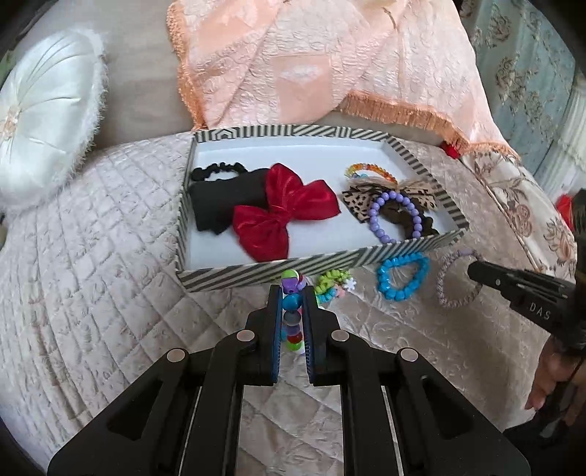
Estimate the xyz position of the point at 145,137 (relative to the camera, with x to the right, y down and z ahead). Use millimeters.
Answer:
(-308, -218, 374)

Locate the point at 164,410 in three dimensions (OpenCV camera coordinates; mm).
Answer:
(-34, 46, 40)

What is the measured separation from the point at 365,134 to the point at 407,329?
0.311 metres

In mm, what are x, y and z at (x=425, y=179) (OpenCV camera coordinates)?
(204, -91, 288)

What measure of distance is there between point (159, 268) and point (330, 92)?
378mm

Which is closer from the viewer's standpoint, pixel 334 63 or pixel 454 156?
pixel 334 63

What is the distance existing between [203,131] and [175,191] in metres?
0.098

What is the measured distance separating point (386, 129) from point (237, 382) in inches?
20.65

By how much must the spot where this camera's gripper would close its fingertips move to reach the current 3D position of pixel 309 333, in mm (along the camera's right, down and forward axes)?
(8, 1, -50)

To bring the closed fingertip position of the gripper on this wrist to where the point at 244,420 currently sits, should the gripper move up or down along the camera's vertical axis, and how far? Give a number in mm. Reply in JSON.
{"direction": "down", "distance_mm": 89}

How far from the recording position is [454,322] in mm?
175

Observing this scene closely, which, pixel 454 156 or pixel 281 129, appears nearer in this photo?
pixel 281 129

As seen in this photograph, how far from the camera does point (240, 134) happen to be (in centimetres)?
29.7

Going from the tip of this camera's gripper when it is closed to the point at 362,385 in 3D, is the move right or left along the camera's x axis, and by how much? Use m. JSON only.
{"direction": "right", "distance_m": 0.021}

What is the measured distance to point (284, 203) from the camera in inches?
8.37

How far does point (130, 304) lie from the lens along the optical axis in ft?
0.518

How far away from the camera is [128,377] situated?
0.383 ft

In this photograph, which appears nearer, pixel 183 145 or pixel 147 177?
pixel 147 177

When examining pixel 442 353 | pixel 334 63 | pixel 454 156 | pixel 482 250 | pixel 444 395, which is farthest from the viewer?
pixel 454 156

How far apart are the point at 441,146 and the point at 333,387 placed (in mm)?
658

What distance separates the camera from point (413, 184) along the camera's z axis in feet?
0.858

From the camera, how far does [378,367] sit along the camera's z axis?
6.3 centimetres

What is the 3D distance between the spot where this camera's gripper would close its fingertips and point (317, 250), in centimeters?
9.2

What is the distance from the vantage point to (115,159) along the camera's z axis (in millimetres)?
294

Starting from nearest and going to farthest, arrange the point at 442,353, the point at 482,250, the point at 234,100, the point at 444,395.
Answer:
the point at 444,395 → the point at 442,353 → the point at 482,250 → the point at 234,100

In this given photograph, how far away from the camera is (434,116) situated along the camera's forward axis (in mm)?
379

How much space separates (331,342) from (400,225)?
0.221m
